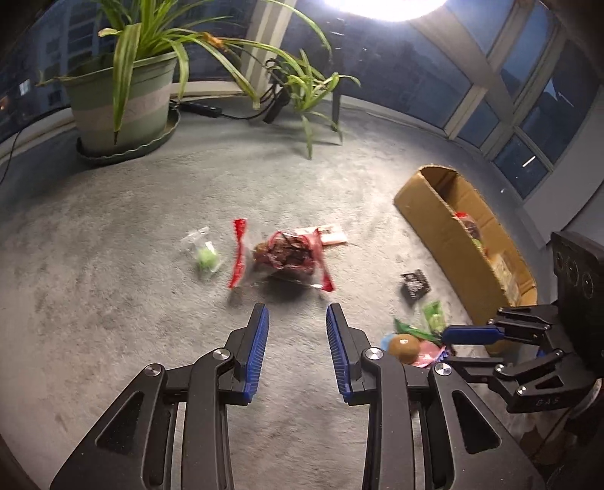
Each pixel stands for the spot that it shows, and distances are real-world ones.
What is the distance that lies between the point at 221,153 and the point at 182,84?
115mm

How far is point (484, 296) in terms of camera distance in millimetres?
199

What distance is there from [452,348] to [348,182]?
23.6 cm

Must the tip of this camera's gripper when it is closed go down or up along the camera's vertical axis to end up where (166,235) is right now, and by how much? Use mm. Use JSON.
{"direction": "up", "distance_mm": 47}

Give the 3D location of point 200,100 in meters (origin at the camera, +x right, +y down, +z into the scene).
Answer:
(-0.165, -0.255, 0.310)

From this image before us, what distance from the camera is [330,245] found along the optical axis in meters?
0.218

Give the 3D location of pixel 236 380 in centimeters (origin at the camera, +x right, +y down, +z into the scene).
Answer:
(-2.1, 4.6, 7.0)

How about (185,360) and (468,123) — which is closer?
(185,360)

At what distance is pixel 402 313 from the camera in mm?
198

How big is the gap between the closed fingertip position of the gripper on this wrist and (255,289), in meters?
0.051

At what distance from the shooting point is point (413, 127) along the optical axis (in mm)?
631

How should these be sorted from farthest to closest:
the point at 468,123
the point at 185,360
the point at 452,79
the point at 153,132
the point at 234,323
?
the point at 468,123 → the point at 452,79 → the point at 153,132 → the point at 234,323 → the point at 185,360

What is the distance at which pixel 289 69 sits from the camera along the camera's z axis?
0.760 feet

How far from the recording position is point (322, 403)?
13.5 centimetres

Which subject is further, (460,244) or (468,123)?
(468,123)

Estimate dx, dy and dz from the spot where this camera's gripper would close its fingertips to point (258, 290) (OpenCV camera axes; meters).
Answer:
(-0.029, -0.005, 0.040)

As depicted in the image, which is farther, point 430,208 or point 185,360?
point 430,208

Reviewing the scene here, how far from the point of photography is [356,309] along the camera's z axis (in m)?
0.186

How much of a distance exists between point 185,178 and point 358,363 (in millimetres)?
224

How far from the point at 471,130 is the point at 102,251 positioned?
1.499 m

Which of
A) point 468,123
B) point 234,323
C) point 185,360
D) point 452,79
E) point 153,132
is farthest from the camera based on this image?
point 468,123

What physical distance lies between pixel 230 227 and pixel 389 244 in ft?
0.554

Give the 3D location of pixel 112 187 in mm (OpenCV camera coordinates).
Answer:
(-190, -65, 175)

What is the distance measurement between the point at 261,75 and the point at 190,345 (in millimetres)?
429

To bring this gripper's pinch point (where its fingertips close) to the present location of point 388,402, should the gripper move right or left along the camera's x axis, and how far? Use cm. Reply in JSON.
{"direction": "right", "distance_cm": 2.7}

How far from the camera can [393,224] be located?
0.270 m

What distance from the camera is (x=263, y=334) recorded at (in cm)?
10.1
